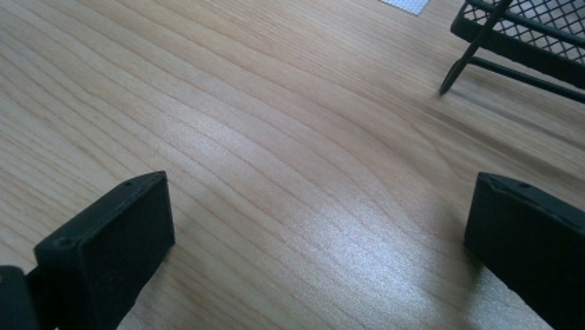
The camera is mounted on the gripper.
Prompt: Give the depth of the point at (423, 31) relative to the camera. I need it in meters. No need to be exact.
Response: 0.14 metres

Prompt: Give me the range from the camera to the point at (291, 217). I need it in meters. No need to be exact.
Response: 0.10 metres

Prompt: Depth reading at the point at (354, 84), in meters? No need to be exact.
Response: 0.13 metres

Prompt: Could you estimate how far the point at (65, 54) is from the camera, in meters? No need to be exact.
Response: 0.13 metres

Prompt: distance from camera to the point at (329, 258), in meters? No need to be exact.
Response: 0.10 metres

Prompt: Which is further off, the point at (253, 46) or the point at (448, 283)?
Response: the point at (253, 46)

